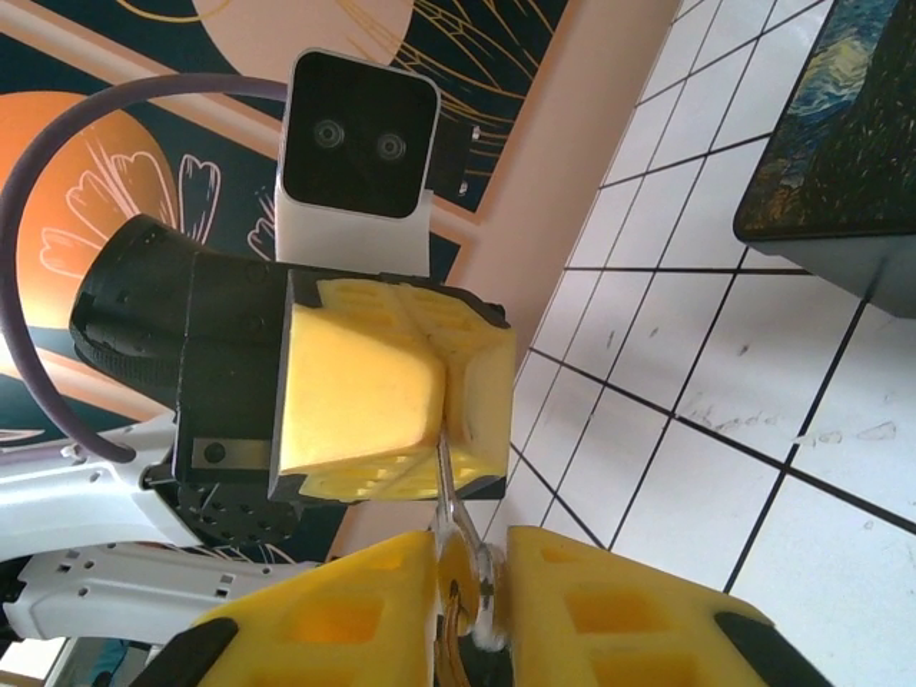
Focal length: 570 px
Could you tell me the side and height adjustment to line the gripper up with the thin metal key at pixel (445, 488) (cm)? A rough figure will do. 0 cm left, then 1 cm up
